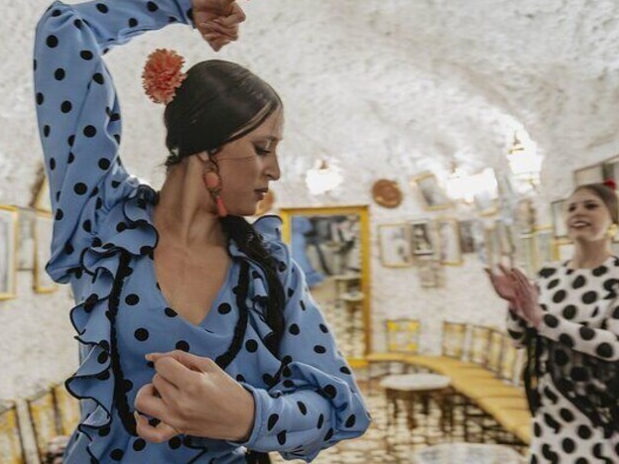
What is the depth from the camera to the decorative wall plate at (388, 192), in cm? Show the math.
Opposite edges: (371, 193), (402, 193)
Real size across the view: about 21.9 cm
Size in the image = 402 - 371 = 31 px
Focal length: about 750 px
Distance from the camera = focal length * real size / size in the image = 750 * 21.9 / 31 = 529.8 cm
